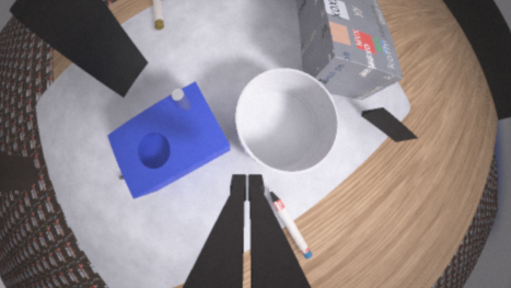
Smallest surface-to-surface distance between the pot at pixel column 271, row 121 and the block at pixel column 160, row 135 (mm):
12
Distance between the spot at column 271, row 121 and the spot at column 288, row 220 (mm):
136
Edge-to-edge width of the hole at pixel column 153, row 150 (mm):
37
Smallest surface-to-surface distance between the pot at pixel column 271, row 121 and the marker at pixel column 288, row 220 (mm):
25
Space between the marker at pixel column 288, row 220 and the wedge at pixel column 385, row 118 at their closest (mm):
188
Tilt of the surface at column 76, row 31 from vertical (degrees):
0
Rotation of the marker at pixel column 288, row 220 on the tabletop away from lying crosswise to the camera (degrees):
60
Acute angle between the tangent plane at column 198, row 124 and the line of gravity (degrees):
90
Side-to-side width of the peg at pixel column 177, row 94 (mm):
11
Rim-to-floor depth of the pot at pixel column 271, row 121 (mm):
58
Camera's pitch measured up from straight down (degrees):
9
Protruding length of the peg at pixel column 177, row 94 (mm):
32
